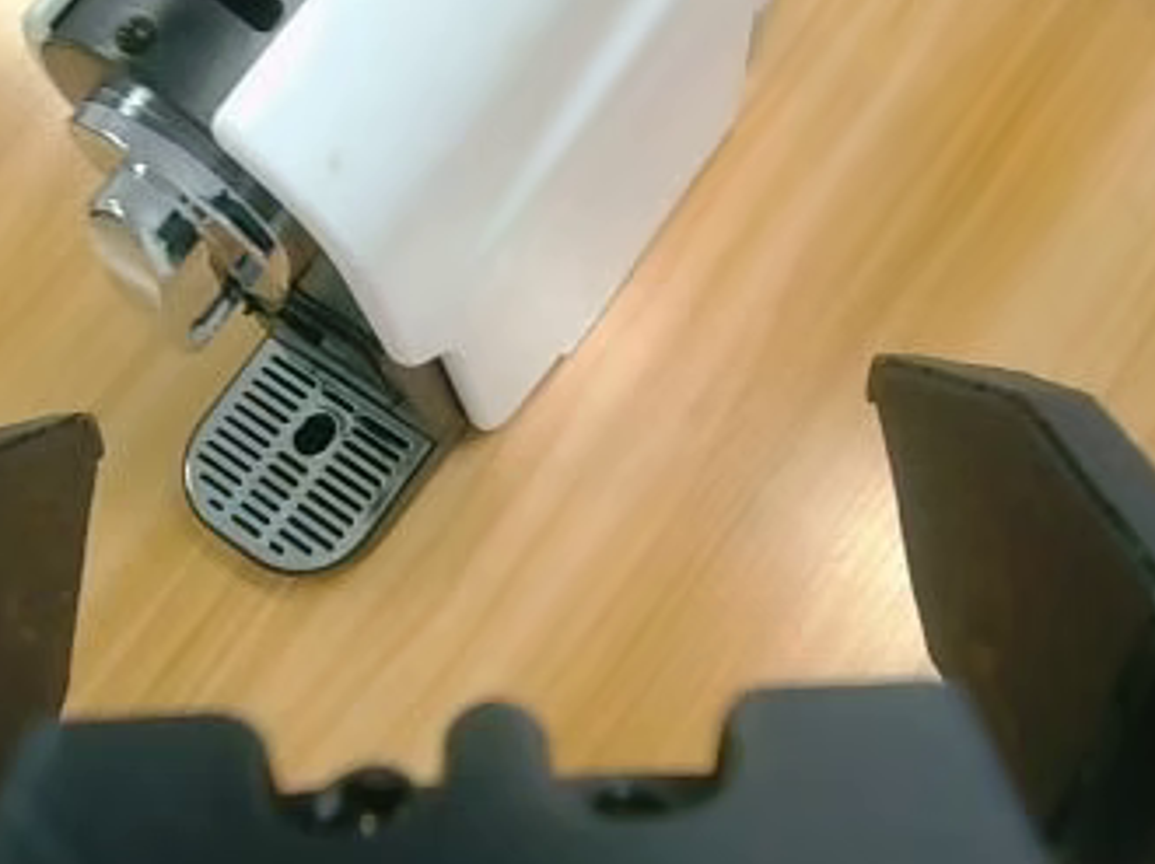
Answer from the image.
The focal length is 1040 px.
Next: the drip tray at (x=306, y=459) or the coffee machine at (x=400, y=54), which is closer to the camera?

the coffee machine

